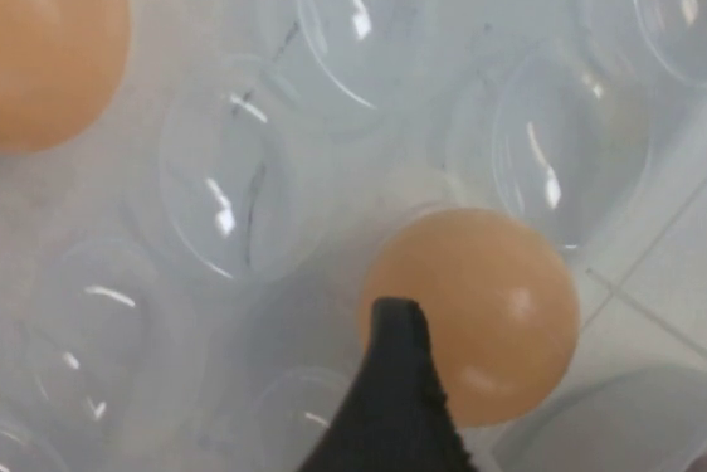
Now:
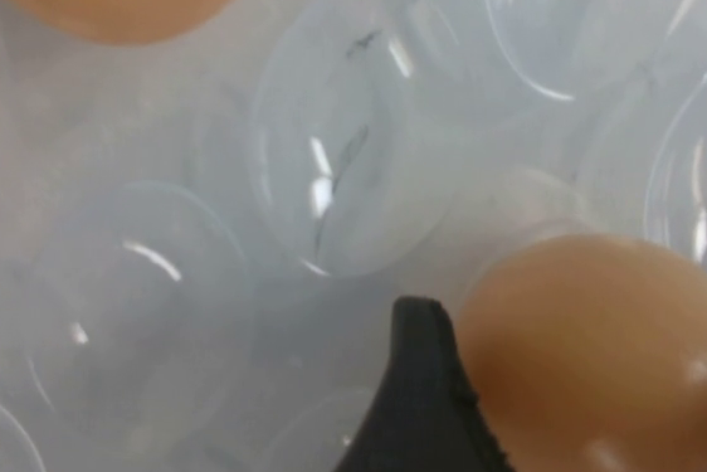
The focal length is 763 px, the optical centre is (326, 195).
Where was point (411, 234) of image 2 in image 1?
[320, 239]
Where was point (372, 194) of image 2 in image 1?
[281, 214]
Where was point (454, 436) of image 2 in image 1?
on the gripper
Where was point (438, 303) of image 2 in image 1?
on the gripper
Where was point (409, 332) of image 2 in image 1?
on the gripper
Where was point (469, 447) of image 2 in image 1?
on the gripper
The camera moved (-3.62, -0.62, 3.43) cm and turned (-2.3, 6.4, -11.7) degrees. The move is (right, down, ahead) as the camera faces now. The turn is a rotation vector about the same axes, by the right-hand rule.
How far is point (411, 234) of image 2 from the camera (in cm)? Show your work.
Same point in image 1: (320, 239)
Lens distortion: small
Without the rotation = (320, 239) rotated by (2.3, -6.4, 11.7) degrees = (229, 198)
Shift in x = 229 - 411 = -182 px
Pixels from centre = 229 - 326 = -97 px
Depth = (focal length · move right - pixels from centre · move ahead) / shift = (763 · (-3.62) - (-97) · 3.43) / (-182) = (-2762.06 - (-332.71)) / (-182) = -2429.35 / (-182) = 13.3 cm
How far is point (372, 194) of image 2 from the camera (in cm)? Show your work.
Same point in image 1: (281, 214)
Lens distortion: small
Without the rotation = (281, 214) rotated by (2.3, -6.4, 11.7) degrees = (195, 165)
Shift in x = 195 - 372 = -177 px
Pixels from centre = 195 - 326 = -131 px
Depth = (focal length · move right - pixels from centre · move ahead) / shift = (763 · (-3.62) - (-131) · 3.43) / (-177) = (-2762.06 - (-449.33)) / (-177) = -2312.73 / (-177) = 13.1 cm
